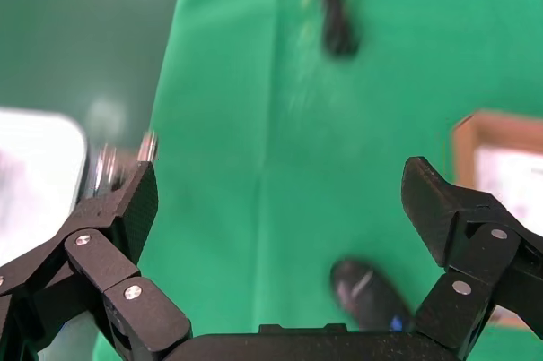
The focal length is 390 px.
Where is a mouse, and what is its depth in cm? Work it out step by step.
Location: (368, 294)
Edges: (349, 315), (389, 281)
Size in pixels = sqrt((389 - 349)^2 + (315 - 281)^2) = 52 px
Actual size ≈ 5.8 cm
Depth = focal length * actual size / size in pixels = 390 * 5.8 / 52 = 43.5 cm
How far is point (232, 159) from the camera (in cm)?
48.8
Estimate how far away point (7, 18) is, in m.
0.537
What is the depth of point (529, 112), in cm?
56.7
